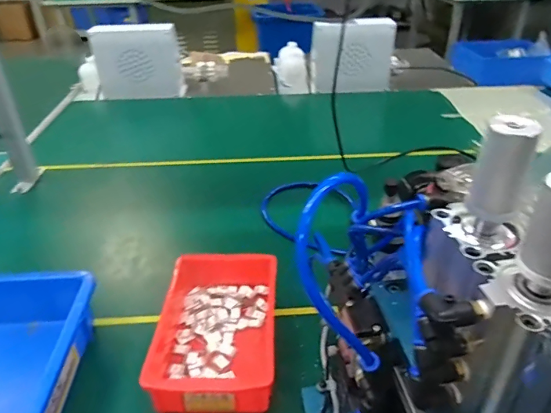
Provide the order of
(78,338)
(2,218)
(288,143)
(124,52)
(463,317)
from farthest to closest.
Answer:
(288,143) → (124,52) → (2,218) → (78,338) → (463,317)

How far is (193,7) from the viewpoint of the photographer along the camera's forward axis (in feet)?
7.834

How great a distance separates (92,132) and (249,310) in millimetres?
699

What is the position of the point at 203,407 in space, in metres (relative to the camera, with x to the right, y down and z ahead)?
(-0.074, 0.206, 0.457)

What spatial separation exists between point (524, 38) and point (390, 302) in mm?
2539

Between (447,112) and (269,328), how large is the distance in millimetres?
838

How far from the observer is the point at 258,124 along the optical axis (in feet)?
4.105

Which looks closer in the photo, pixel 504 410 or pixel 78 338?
pixel 504 410

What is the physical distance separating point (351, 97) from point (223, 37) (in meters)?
1.593

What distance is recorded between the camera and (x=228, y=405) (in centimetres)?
45.6

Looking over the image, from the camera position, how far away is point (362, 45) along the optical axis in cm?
111.8

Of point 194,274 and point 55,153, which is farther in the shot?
point 55,153

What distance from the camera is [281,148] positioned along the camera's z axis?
1268 mm

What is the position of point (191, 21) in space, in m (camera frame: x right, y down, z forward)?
(-0.492, -1.081, 2.463)

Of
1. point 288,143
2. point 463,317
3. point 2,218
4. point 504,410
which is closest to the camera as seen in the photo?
point 463,317

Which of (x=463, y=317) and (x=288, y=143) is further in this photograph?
(x=288, y=143)

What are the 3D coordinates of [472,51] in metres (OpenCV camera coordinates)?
(1.148, -0.904, 2.453)

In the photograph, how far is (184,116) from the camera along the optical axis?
3.867 ft

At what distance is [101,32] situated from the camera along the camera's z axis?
1.096 meters

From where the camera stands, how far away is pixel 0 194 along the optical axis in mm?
830

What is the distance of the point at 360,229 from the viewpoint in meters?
0.361

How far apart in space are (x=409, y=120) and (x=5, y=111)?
36.37 inches

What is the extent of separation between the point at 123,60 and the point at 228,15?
1467 millimetres
